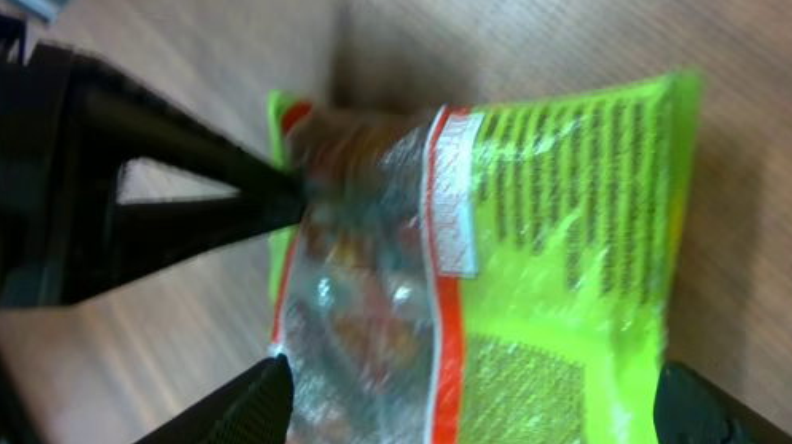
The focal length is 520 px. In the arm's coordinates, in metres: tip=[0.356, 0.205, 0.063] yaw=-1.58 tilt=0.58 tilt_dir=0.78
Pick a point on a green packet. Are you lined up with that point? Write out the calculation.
Green packet: at (547, 186)
Going straight down, the gripper lands at: (552, 317)
Offset right in the picture ≈ 0.000 m
Offset up in the picture ≈ 0.036 m
Picture right, in the arm's axes = (cos(yaw), sin(yaw)) = (cos(-1.58), sin(-1.58)) = (-0.009, -1.000)
Picture up, in the arm's axes = (-sin(yaw), cos(yaw)) = (1.000, -0.009)
Move = offset right × picture right + offset up × picture up = 0.000 × (-0.009, -1.000) + 0.036 × (1.000, -0.009) = (0.036, 0.000) m
New position = tip + move = (0.356, 0.205) + (0.036, 0.000) = (0.392, 0.205) m
Distance to move = √(0.036² + 0.000²) = 0.036 m
Lined up (within 0.02 m)? 0.036 ≥ 0.02, so no
